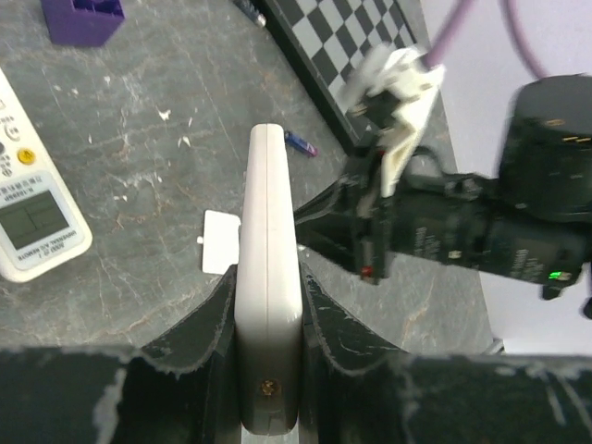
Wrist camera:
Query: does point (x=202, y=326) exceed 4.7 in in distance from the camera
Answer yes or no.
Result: No
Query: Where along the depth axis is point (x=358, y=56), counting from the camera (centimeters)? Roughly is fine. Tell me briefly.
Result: Point (x=358, y=56) is at a depth of 50 cm.
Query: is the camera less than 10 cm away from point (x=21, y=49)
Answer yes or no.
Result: No
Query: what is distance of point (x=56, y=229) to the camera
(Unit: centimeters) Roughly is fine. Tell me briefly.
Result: Point (x=56, y=229) appears at a camera distance of 21 cm.
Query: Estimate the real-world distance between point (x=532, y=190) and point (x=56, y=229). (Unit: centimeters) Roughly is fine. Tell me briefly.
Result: The straight-line distance between point (x=532, y=190) and point (x=56, y=229) is 25 cm.
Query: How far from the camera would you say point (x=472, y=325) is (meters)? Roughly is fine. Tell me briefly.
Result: Looking through the camera, point (x=472, y=325) is about 0.67 m away.
